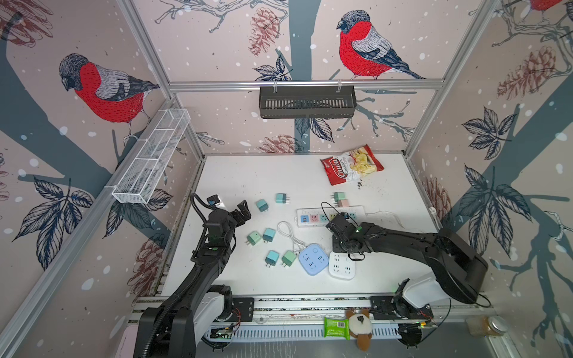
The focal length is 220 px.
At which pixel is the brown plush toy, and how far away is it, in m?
(360, 324), 0.692 m
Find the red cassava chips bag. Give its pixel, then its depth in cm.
(347, 166), 112.2 cm
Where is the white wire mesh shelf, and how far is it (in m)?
(136, 186), 0.710 m
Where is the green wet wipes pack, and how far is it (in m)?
(331, 327), 0.704 m
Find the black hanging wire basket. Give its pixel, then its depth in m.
(275, 102), 0.956 m
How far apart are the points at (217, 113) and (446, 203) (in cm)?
114.3
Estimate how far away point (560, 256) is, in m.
0.536
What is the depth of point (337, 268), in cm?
81.3
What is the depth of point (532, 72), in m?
0.581
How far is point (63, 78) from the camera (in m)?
0.548
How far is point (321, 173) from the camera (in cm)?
114.3
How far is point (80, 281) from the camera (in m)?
0.590
